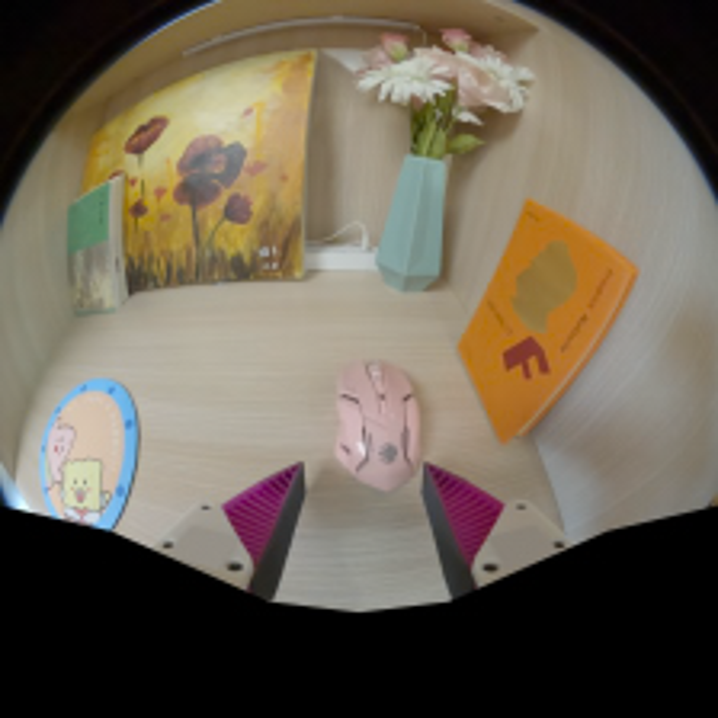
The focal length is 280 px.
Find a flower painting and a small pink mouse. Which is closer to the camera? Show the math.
Flower painting: at (213, 161), depth ≈ 28.1 cm
Small pink mouse: at (376, 437), depth ≈ 19.1 cm
Comparison: 19.1 < 28.1
Answer: small pink mouse
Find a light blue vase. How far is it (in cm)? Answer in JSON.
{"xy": [411, 242], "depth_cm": 33.2}
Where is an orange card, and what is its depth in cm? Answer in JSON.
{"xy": [556, 286], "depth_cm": 16.7}
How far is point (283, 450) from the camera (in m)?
0.21
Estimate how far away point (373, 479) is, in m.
0.18
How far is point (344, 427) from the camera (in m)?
0.20
